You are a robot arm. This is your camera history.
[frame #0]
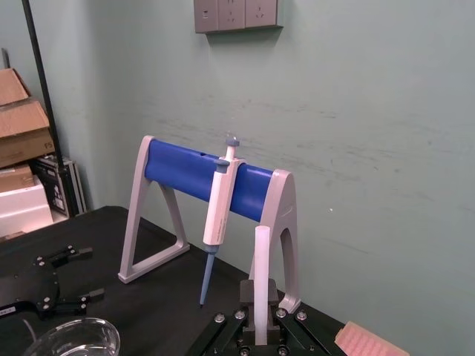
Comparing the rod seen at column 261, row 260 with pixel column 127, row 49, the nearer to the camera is the rod seen at column 261, row 260.
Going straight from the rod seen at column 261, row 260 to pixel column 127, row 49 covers 44 in.
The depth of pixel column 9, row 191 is 57 in.
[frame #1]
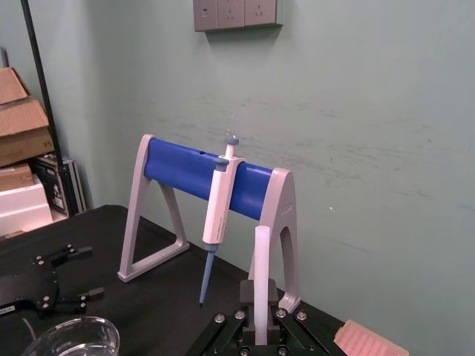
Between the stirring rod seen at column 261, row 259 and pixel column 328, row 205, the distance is 25 in.
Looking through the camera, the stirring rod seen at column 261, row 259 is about 6 in away.
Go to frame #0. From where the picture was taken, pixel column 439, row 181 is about 23 in away.
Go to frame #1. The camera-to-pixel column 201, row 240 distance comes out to 42 in.
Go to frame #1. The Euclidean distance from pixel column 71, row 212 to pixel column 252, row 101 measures 35 in.
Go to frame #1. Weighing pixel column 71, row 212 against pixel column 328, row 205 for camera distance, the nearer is pixel column 328, row 205.
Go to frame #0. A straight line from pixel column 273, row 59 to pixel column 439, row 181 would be 18 in long.
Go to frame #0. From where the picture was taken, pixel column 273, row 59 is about 28 in away.
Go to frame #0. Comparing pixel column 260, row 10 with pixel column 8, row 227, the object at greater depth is pixel column 8, row 227.
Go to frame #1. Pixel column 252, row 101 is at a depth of 31 in.
